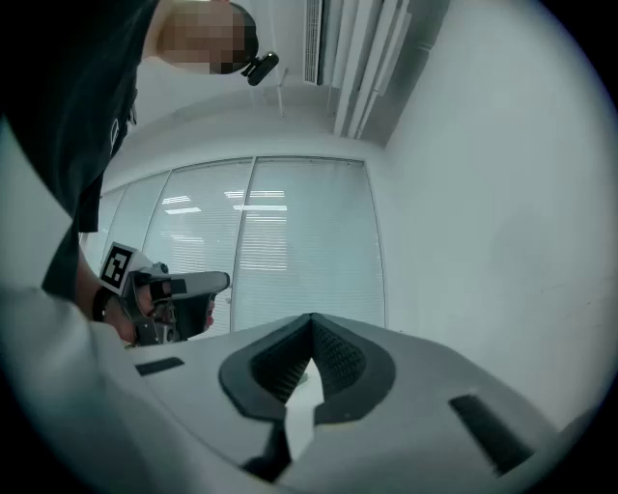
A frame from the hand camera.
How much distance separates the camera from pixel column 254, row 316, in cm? Approximately 89.3 cm.
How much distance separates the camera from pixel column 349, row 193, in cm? Approximately 120.3 cm.
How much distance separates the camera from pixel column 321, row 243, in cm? Approximately 106.0 cm.
